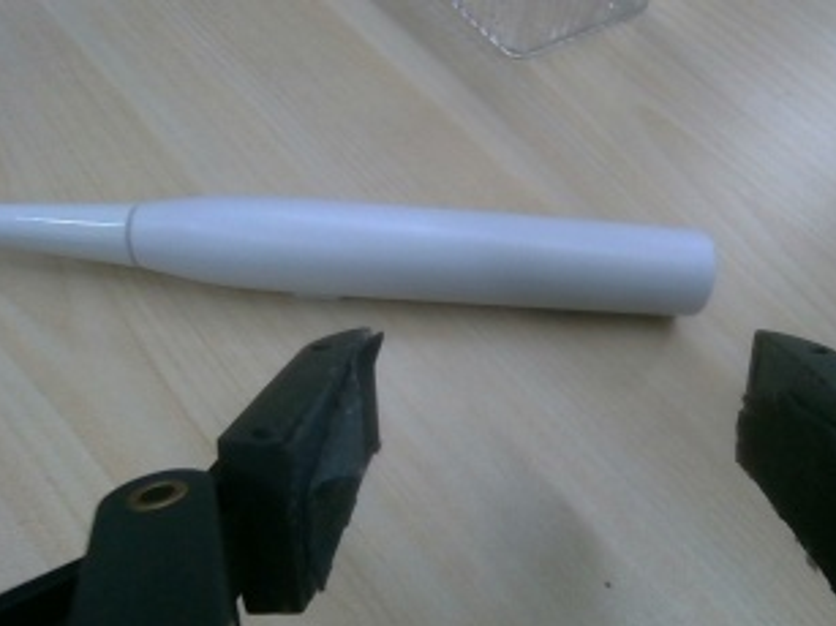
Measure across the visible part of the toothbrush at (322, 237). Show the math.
True size ≈ 2.4 cm
Edge pixels: (319, 296), (324, 203)
Size in pixels = sqrt((324 - 319)^2 + (296 - 203)^2) = 93 px
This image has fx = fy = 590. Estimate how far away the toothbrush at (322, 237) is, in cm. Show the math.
Depth = focal length * true size / size in pixels = 590 * 2.4 / 93 = 15.2 cm
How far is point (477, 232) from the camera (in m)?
0.156
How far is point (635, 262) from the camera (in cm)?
16.0
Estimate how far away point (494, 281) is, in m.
0.158
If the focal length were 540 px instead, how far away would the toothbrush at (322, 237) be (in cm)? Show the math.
Depth = focal length * true size / size in pixels = 540 * 2.4 / 93 = 13.9 cm
